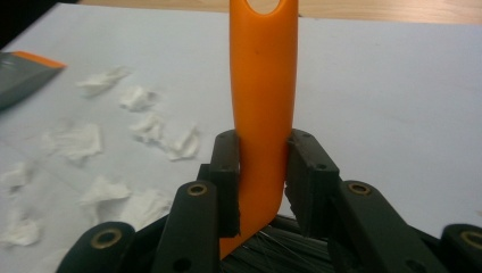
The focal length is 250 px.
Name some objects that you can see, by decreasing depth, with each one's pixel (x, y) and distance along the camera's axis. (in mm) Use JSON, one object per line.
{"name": "crumpled white paper", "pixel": [93, 85], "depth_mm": 325}
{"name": "crumpled white paper", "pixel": [138, 98], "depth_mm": 308}
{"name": "crumpled white paper", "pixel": [19, 174], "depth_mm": 292}
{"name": "crumpled white paper", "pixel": [76, 143], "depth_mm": 291}
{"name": "crumpled white paper", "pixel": [149, 130], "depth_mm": 271}
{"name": "crumpled white paper", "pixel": [187, 146], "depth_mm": 246}
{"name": "crumpled white paper", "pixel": [22, 230], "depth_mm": 240}
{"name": "crumpled white paper", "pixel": [102, 189], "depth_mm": 227}
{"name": "crumpled white paper", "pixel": [143, 208], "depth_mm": 217}

